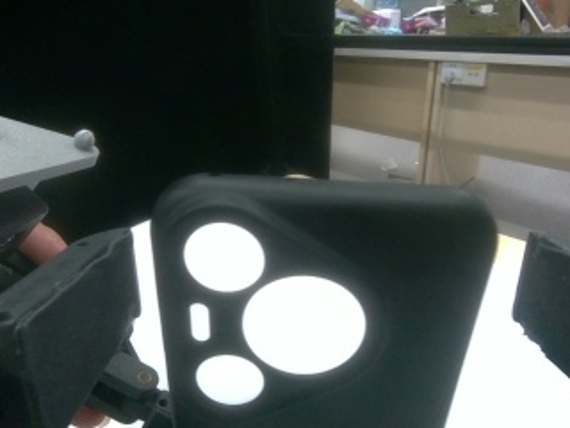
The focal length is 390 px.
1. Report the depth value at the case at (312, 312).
Depth: 0.083 m.
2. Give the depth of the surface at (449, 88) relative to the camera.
Roughly 1.515 m from the viewpoint.
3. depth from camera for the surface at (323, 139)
Looks like 1.462 m.
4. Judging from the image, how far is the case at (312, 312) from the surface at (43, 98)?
I get 1.130 m.
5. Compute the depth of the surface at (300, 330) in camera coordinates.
0.085 m.
